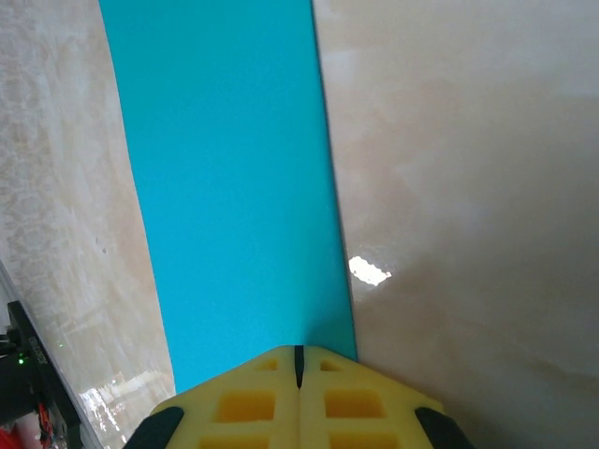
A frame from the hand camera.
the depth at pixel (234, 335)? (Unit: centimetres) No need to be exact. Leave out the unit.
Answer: 11
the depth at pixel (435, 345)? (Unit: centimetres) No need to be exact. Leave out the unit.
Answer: 7
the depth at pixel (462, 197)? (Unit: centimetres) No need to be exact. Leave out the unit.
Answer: 6
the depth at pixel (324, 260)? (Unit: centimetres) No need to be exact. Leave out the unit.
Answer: 8
